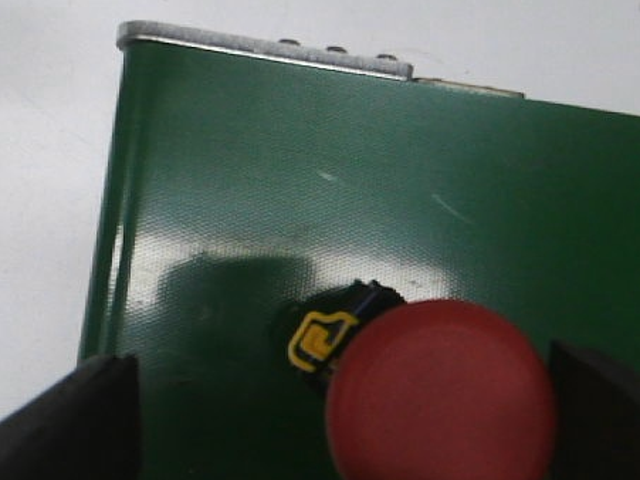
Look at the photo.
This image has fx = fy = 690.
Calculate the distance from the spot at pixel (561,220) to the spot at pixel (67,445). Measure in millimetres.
around 145 mm
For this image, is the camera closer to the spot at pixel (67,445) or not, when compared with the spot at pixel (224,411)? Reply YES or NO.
YES
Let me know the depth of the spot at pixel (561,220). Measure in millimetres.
around 193 mm
